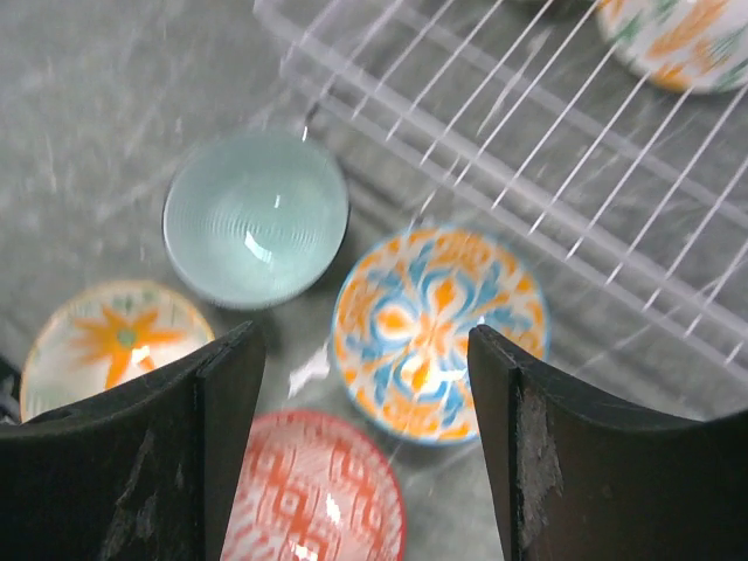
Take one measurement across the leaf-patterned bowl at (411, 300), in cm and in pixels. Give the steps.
True span ≈ 12.2 cm
Opposite edges: (363, 410), (505, 248)
Span in the image = √((505 - 363)² + (410 - 248)²) = 215 px
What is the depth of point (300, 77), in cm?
35.1
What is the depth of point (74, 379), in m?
0.291
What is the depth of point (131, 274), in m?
0.333
